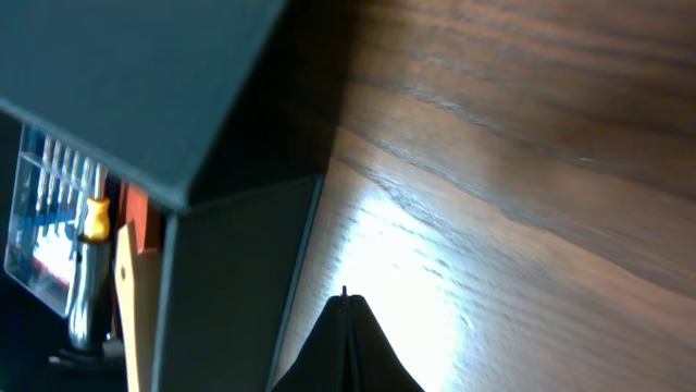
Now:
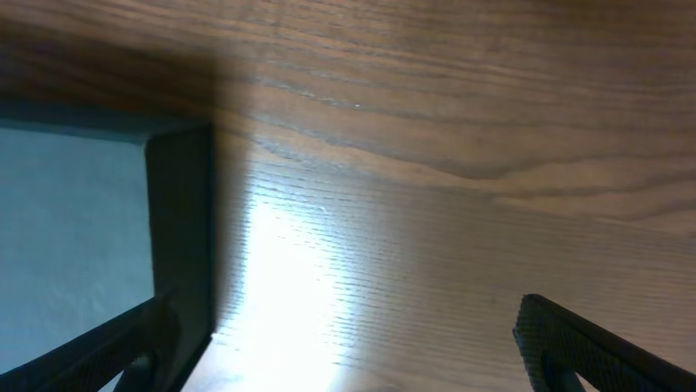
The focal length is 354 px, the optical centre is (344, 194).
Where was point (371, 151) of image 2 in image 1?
[594, 251]
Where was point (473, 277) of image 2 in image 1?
out of view
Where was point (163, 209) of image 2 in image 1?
[201, 280]
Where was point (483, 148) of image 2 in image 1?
out of view
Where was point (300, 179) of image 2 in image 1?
[440, 262]
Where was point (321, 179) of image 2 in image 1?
[477, 272]
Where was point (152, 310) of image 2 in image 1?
on the gripper
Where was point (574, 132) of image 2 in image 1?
out of view
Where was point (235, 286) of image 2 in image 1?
hidden
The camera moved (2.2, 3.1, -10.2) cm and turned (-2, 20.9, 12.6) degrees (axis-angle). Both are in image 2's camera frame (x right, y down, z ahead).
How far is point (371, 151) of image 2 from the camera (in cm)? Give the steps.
In image 1: (594, 251)
Lens distortion: small
Without the rotation = (594, 251) rotated by (2, -20.9, -12.6) degrees = (439, 196)
Parallax in x = 439 - 371 = 68 px
Pixels from centre = 439 - 344 = 95 px
Depth = (focal length × move right - pixels from centre × move ahead) / parallax = (354 × 2.2 - 95 × (-10.2)) / 68 = (778.8 - (-969)) / 68 = 1747.8 / 68 = 25.7 cm
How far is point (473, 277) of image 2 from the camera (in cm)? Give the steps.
In image 1: out of view, so can't triangulate
Depth ≈ 27.2 cm
